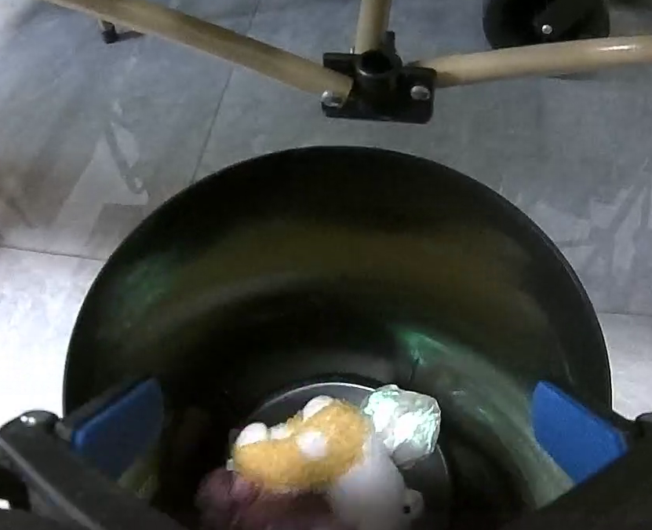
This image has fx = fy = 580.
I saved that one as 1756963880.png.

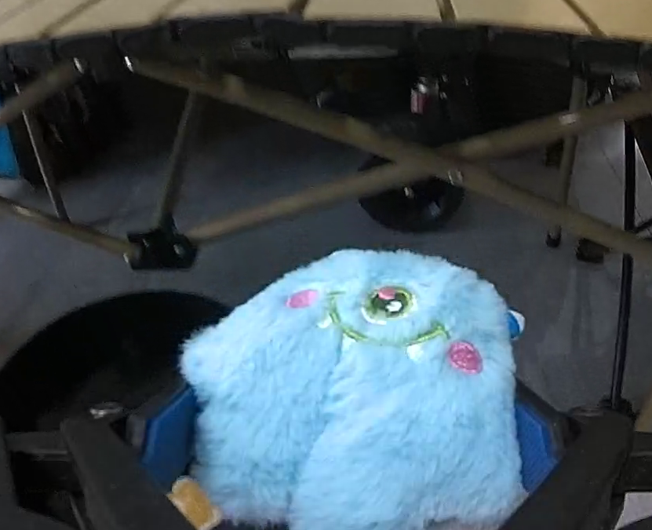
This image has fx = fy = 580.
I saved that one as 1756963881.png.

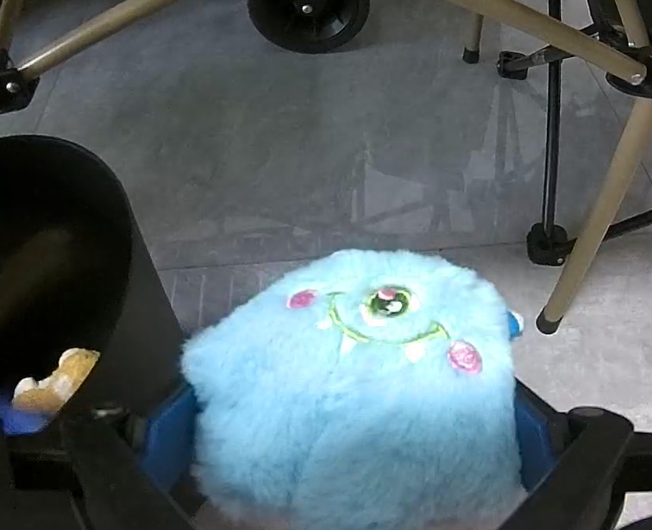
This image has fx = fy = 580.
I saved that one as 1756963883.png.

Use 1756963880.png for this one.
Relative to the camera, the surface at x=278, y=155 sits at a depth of 266 millimeters.
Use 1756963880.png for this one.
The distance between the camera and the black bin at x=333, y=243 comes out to 316 millimeters.
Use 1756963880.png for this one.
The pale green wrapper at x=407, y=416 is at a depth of 419 millimeters.
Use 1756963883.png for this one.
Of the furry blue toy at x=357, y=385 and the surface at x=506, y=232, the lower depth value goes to the furry blue toy at x=357, y=385.
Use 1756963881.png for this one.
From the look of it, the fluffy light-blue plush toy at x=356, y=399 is 110 millimeters from the camera.
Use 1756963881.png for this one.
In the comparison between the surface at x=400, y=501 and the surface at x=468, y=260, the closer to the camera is the surface at x=400, y=501.
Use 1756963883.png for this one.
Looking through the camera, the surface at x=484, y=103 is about 723 millimeters away.
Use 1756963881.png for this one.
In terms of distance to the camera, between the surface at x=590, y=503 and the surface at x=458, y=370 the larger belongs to the surface at x=458, y=370.
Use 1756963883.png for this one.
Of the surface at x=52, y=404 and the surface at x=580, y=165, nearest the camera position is the surface at x=52, y=404.
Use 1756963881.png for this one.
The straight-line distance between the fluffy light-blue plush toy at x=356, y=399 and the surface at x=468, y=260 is 765 millimeters.
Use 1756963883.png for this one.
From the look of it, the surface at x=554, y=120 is 569 millimeters from the camera.
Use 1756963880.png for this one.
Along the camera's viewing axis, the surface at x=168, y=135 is 652 millimeters out.
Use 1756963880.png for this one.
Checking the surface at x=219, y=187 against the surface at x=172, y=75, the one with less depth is the surface at x=219, y=187.
